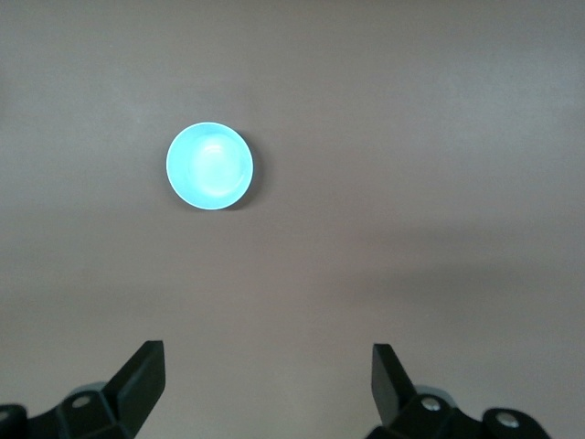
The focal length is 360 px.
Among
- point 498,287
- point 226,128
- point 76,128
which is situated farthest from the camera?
point 498,287

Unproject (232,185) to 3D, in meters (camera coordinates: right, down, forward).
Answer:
(-0.093, -0.054, 0.532)

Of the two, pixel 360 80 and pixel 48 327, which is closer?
pixel 360 80

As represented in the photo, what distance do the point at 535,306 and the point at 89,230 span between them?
28.35 inches

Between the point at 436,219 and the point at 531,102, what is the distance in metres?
0.218

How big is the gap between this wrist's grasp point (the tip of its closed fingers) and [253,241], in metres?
0.390

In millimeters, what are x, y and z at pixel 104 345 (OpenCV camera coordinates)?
(-311, 203, 573)

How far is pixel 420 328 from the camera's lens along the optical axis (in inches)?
22.56

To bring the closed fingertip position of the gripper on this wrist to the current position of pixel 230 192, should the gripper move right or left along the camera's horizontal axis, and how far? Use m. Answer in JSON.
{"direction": "left", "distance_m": 0.085}

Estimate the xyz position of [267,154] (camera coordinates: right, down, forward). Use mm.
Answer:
(-41, -100, 528)

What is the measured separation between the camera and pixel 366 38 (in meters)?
0.501

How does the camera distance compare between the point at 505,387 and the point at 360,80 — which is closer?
the point at 360,80

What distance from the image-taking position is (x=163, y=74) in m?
0.507

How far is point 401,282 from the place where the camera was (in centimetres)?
56.1

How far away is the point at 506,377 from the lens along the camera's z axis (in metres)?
0.586

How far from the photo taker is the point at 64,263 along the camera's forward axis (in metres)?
0.549

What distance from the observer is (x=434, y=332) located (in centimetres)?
57.4

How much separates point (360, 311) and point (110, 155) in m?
0.454

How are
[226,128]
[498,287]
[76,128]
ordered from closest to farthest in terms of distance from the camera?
1. [226,128]
2. [76,128]
3. [498,287]

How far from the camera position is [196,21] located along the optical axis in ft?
1.623

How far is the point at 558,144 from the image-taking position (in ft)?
1.735

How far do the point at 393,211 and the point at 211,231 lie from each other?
28.2 cm

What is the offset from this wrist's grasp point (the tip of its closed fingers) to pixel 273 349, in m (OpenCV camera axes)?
(-0.024, 0.151, 0.413)

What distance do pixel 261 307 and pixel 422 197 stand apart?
305 mm

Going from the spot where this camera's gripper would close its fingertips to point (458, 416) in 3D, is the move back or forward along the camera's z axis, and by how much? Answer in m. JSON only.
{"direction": "back", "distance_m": 0.061}

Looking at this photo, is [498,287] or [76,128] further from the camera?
[498,287]

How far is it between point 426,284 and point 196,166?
402mm
